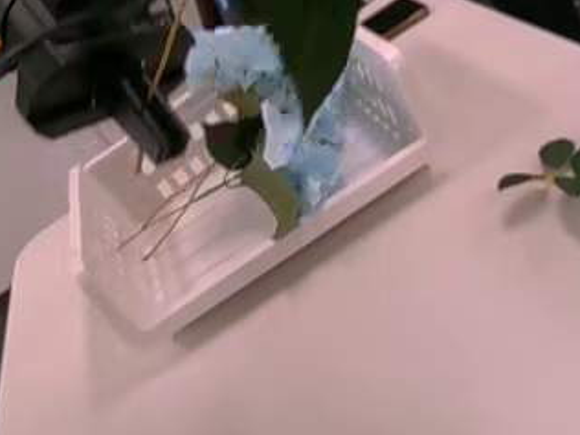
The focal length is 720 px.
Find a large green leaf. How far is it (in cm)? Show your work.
Position in the image: (278, 193)
Edges: (252, 161), (292, 227)
Span in pixels = √((292 - 252)² + (227 - 161)²) = 77 px
Physical span ≈ 7.1 cm
Distance from the camera = focal length × physical span / span in pixels = 720 × 7.1 / 77 = 66.4 cm
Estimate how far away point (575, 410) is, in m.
0.431
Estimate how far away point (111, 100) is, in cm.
43.7
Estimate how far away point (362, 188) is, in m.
0.661
